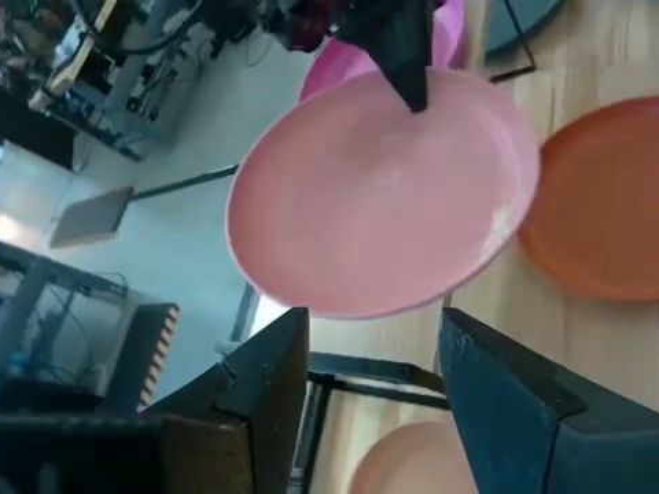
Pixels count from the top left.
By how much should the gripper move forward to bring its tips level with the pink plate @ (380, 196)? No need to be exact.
~8 inches
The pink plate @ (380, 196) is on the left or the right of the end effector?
right
